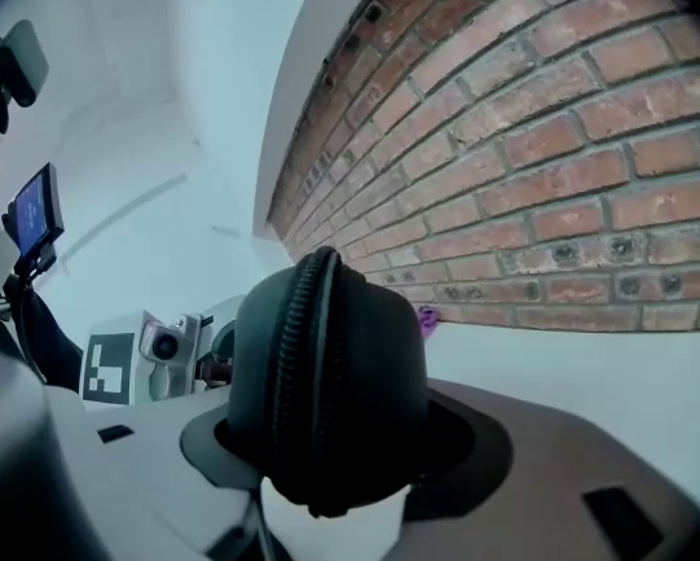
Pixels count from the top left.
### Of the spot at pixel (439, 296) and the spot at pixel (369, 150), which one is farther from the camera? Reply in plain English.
Given the spot at pixel (369, 150) and the spot at pixel (439, 296), the farther one from the lens is the spot at pixel (439, 296).

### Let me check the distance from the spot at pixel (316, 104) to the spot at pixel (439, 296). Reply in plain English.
The spot at pixel (316, 104) and the spot at pixel (439, 296) are 60.4cm apart.

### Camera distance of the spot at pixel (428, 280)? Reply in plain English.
The camera sees the spot at pixel (428, 280) at a depth of 48.2cm.

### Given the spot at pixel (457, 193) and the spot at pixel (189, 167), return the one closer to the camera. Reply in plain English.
Between the spot at pixel (457, 193) and the spot at pixel (189, 167), the one closer to the camera is the spot at pixel (457, 193).

